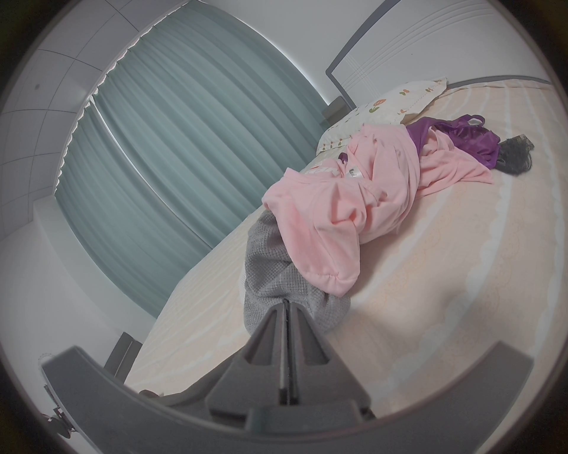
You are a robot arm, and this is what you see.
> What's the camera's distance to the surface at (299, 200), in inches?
~5.3 inches
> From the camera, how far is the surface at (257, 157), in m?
~1.226 meters
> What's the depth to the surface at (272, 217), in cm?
~17.2 centimeters
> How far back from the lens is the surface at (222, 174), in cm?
~122.0 centimeters
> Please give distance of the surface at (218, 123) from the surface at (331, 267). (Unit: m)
~1.428 meters
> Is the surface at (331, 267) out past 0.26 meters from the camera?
no
